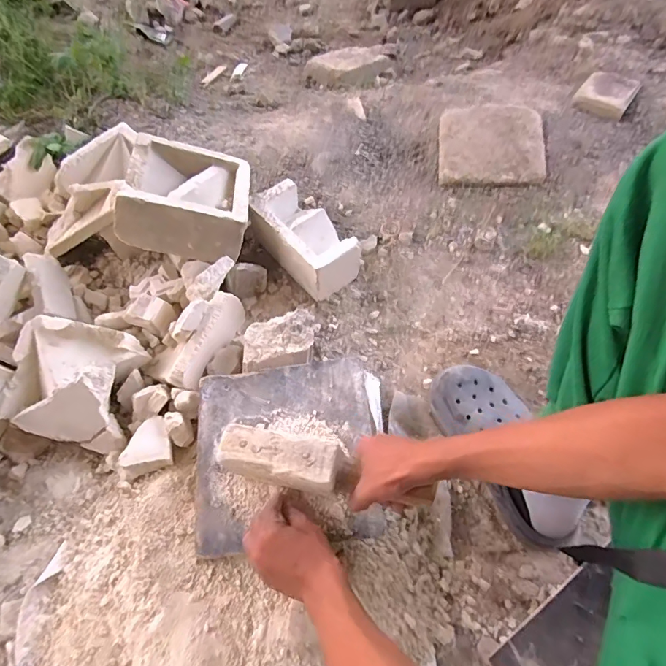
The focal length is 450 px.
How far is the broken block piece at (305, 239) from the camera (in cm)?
82.3
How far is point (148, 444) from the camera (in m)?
0.64
